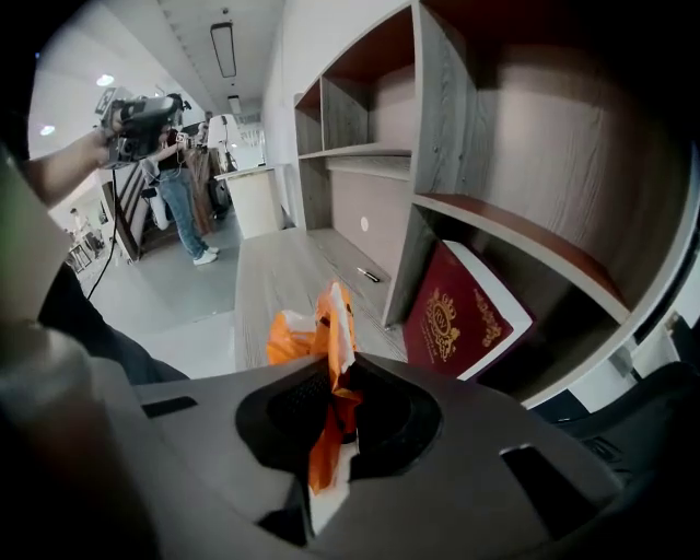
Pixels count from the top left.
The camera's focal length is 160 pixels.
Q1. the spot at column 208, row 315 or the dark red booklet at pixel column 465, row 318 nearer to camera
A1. The dark red booklet at pixel column 465, row 318.

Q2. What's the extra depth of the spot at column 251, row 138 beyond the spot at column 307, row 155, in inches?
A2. 124.6 inches.

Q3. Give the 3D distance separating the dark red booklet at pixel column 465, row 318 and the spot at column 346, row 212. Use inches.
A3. 23.4 inches.

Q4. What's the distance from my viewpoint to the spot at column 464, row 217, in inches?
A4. 5.5 inches.

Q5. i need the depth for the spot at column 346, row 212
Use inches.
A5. 25.4 inches.

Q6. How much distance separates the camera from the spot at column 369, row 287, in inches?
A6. 18.3 inches.

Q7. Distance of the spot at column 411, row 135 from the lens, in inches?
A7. 10.8 inches.

